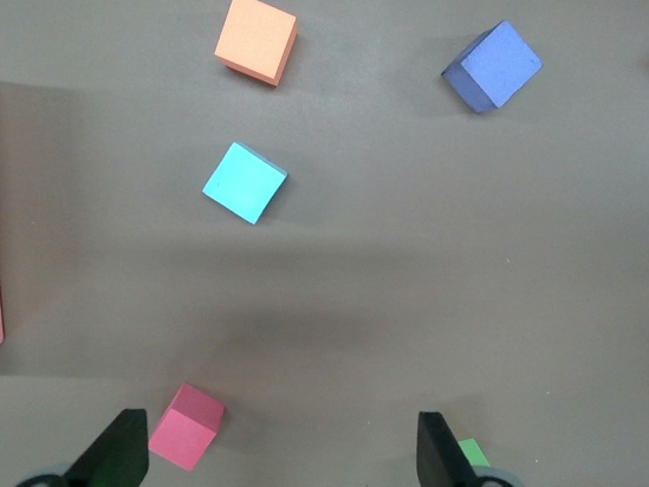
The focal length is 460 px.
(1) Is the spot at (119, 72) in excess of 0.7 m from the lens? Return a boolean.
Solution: false
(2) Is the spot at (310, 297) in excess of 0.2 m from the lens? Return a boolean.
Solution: true
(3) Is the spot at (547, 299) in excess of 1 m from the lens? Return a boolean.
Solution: false
